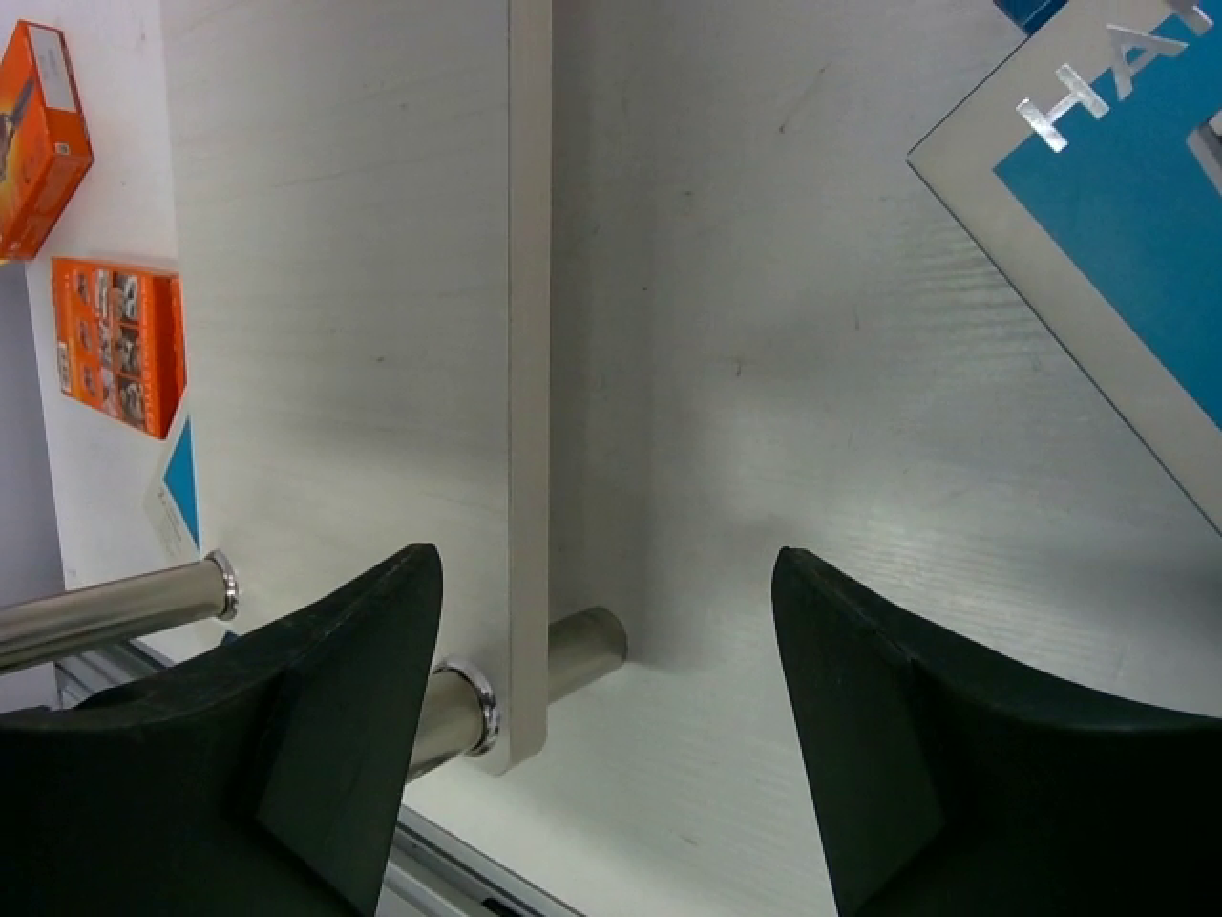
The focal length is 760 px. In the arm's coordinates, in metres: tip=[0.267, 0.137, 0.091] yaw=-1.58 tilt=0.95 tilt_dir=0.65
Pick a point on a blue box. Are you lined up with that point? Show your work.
Blue box: pixel (1127, 230)
Spot straight below the gripper: (806, 480)
Error right in the image: about 0.075 m
Error up in the image: about 0.063 m
Image right, in the arm's axes = (cos(yaw), sin(yaw)) = (cos(-1.58), sin(-1.58)) = (-0.009, -1.000)
Image up, in the arm's axes = (-sin(yaw), cos(yaw)) = (1.000, -0.009)
Move = error right * image right + error up * image up = 0.075 * (-0.009, -1.000) + 0.063 * (1.000, -0.009) = (0.062, -0.076) m
New position = tip + move = (0.267, 0.137) + (0.062, -0.076) = (0.329, 0.061) m
Distance to move = sqrt(0.062^2 + (-0.076)^2) = 0.098 m
Lined up (within 0.02 m)? 0.098 >= 0.02, so no
